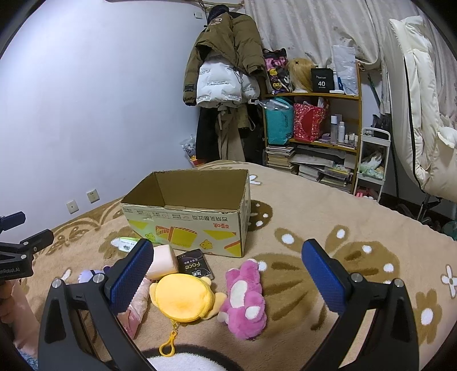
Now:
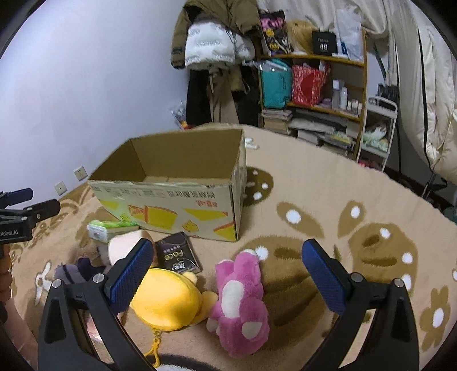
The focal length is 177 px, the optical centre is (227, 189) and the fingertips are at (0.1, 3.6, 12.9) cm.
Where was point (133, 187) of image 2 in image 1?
[164, 211]
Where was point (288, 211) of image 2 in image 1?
[284, 235]
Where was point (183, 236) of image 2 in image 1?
[200, 252]
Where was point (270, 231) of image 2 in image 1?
[268, 250]
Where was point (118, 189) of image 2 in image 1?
[150, 212]
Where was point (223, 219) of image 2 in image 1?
[232, 238]
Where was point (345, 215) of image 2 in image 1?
[331, 236]
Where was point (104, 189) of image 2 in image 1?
[136, 211]
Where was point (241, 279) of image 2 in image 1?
[245, 278]
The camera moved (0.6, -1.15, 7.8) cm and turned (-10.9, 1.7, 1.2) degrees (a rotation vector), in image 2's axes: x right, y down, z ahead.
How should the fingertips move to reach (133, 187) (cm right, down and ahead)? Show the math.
In image 1: (164, 211)
Lens distortion: too large to triangulate
Estimated depth: about 20.0 cm
Right of the camera: about -11.9 cm
Down from the camera: about -0.3 cm
From the fingertips = (right, down, depth) - fingertips = (-11.9, -0.3, 20.0) - (0.1, 3.6, 12.9) = (-12.0, -3.9, 7.1) cm
Between the fingers? no
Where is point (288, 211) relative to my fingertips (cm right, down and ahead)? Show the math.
In image 1: (284, 235)
Lens distortion: too large to triangulate
Estimated depth: about 28.4 cm
Right of the camera: about 10.3 cm
Down from the camera: about 3.7 cm
From the fingertips = (right, down, depth) - fingertips = (10.3, 3.7, 28.4) - (0.1, 3.6, 12.9) = (10.2, 0.1, 15.5) cm
Between the fingers? no
